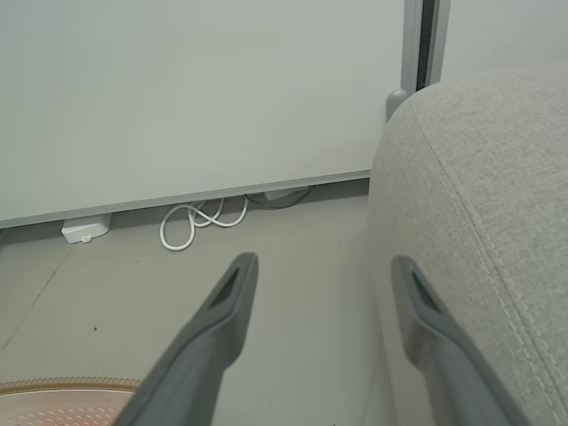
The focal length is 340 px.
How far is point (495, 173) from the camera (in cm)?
21.3
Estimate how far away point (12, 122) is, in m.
0.579
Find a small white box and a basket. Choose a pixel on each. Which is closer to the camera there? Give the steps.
Small white box: pixel (85, 227), depth ≈ 75.2 cm
Basket: pixel (24, 402), depth ≈ 35.0 cm
Compare the depths: 35.0 < 75.2
Closer: basket
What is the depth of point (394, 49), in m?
0.562
